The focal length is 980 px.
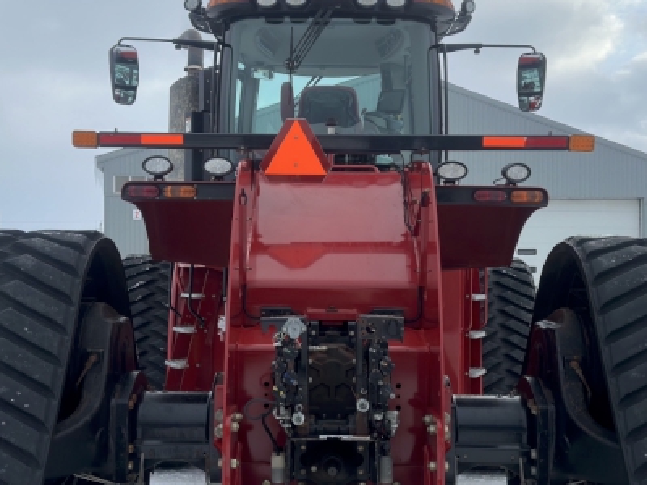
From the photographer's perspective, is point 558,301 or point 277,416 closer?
point 277,416

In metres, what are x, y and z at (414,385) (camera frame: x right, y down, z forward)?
(0.31, 0.49, 3.33)

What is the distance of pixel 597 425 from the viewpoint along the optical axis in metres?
3.69

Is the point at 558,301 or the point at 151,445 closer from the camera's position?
the point at 151,445

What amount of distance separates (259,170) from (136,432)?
1169 millimetres

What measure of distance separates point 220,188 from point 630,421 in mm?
1876

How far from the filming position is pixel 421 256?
3.49 m

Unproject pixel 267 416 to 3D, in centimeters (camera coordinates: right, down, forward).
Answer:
(-19, 60, 335)

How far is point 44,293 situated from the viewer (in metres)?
3.45

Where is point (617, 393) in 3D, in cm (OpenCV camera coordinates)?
(98, 51, 325)

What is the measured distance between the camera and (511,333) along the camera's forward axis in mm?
7160

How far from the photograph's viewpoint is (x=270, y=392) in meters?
3.31

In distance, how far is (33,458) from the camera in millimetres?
3096

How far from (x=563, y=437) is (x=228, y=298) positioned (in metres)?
1.46

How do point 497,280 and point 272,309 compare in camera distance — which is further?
point 497,280

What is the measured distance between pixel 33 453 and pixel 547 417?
1.96m

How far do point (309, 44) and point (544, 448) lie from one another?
9.46 ft

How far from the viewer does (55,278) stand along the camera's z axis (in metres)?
3.50

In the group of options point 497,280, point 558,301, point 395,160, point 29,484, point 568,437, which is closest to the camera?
point 29,484

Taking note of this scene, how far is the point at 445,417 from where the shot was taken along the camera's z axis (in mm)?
3190

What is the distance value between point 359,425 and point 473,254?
5.03 feet

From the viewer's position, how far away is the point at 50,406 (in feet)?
10.5

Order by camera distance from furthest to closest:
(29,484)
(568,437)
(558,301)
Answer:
(558,301) → (568,437) → (29,484)
